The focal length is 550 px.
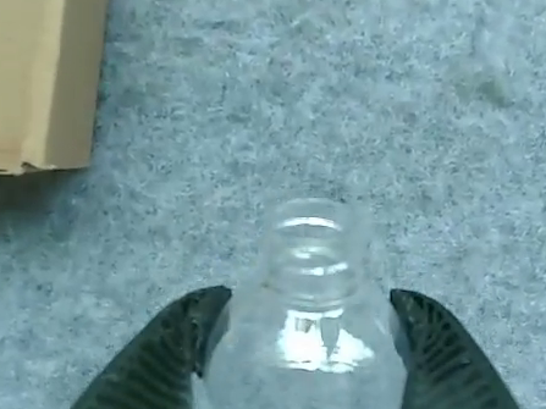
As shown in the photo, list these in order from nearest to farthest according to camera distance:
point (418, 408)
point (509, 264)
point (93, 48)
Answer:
point (418, 408) < point (93, 48) < point (509, 264)

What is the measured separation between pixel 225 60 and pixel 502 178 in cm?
10.1

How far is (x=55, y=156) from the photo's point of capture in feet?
0.475

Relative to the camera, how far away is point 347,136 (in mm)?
180

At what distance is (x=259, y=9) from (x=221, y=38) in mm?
15

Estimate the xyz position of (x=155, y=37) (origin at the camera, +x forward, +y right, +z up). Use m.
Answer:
(0.178, -0.037, 0.053)

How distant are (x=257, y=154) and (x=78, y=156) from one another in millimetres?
53

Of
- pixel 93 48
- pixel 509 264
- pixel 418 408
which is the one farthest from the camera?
pixel 509 264

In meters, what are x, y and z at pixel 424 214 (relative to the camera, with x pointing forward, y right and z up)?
(0.182, 0.051, -0.003)

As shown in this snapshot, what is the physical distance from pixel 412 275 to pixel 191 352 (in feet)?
0.327

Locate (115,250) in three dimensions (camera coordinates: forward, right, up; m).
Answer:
(0.182, -0.050, -0.015)

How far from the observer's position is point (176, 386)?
95 millimetres

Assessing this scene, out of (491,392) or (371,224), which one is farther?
(371,224)

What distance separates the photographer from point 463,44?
0.179 meters

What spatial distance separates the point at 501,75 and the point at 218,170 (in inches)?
3.94

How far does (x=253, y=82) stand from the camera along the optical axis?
0.179 meters

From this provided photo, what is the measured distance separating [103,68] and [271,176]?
0.203 feet

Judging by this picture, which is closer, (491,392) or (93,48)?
(491,392)

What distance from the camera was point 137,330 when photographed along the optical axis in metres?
0.184

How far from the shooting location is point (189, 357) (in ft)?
0.342

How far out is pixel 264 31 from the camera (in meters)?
0.178

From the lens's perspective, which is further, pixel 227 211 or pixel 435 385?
pixel 227 211

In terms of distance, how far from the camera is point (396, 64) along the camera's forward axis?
0.179 m
